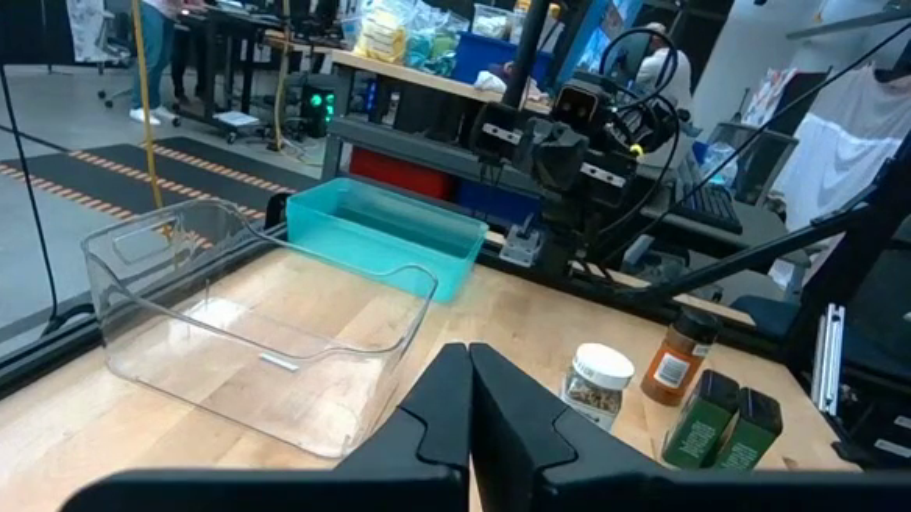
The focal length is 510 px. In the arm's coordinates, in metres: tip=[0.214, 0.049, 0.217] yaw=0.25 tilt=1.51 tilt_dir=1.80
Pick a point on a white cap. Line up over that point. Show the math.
White cap: pixel (601, 364)
Going straight down, the gripper lands: below the image
Gap right in the image: about 0.166 m
Gap up in the image: about 0.247 m
Image right, in the arm's axes = (cos(yaw), sin(yaw)) = (cos(0.25), sin(0.25)) = (0.969, 0.247)
Image up, in the arm's axes = (-sin(yaw), cos(yaw)) = (-0.247, 0.969)
Move = gap right * image right + gap up * image up = 0.166 * (0.969, 0.247) + 0.247 * (-0.247, 0.969) = (0.100, 0.280) m
Goal = tip + move = (0.214, 0.049) + (0.100, 0.280) = (0.314, 0.329) m
Length of the move = sqrt(0.100^2 + 0.280^2) = 0.297 m
Lined up already (within 0.02 m)? 0.297 >= 0.02, so no
